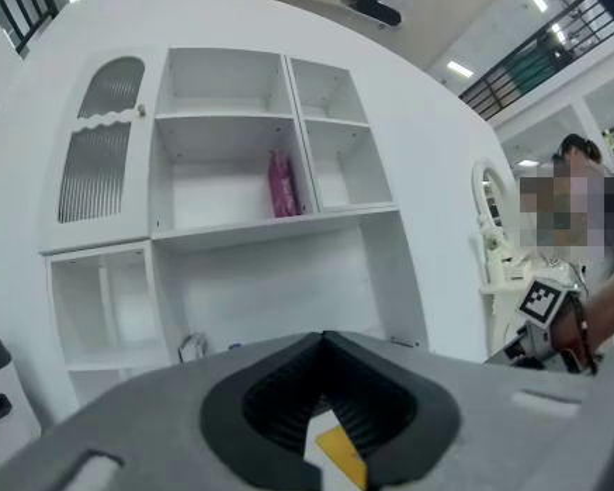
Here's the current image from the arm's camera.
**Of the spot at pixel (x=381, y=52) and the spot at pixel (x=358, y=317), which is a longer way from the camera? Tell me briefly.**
The spot at pixel (x=381, y=52).

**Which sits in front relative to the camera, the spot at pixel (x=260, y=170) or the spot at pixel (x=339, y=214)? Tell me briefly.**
The nearer one is the spot at pixel (x=339, y=214).

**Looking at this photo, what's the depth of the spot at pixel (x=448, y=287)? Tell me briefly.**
About 37.8 in.

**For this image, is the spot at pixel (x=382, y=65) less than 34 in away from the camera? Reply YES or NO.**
NO

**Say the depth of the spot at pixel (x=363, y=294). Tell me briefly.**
Looks like 33.6 in.

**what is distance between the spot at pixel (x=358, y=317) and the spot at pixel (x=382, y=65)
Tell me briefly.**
I get 63.9 in.

